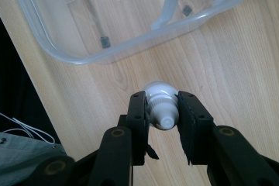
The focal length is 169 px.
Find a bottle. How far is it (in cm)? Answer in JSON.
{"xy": [161, 97], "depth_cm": 10.1}
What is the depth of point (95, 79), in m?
0.236
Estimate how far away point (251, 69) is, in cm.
24.1
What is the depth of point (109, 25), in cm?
22.7
